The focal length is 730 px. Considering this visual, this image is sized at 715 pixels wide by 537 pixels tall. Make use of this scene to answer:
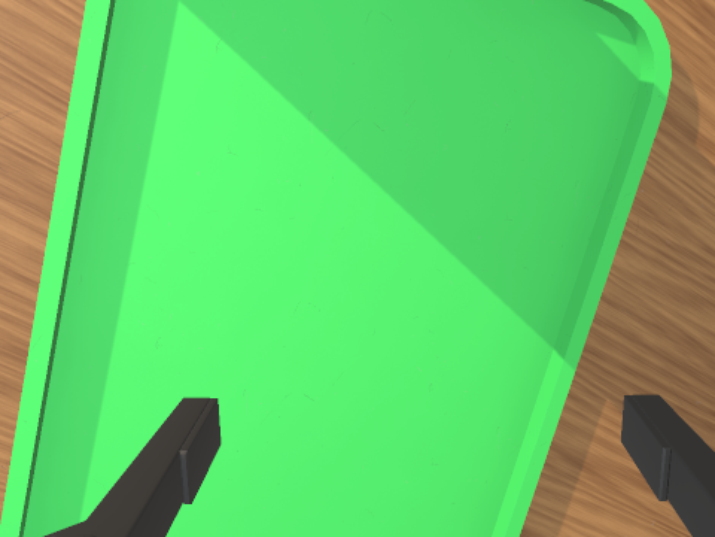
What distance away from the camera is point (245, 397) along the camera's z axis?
0.24 m

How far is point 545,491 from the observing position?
272 mm

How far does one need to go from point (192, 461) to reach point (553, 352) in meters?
0.16

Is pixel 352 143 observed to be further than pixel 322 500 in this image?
No

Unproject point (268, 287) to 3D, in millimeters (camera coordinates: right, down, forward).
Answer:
(-27, 6, 228)

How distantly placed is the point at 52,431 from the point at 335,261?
0.10 m

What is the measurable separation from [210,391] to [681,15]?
0.19 metres

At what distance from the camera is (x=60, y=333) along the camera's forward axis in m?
0.22

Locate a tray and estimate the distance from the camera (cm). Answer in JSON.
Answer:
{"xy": [331, 254], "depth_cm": 22.9}

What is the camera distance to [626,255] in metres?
0.25

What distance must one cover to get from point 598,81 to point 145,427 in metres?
0.18

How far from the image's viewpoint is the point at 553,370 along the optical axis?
0.25m

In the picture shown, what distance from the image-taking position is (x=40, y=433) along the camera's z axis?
22.8cm

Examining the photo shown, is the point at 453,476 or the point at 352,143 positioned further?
the point at 453,476

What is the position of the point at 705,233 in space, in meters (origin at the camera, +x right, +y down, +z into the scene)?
(0.124, -0.013, 0.254)

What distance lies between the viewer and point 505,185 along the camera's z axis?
0.23 meters

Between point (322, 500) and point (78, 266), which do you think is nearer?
point (78, 266)

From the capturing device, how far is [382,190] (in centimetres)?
22.6
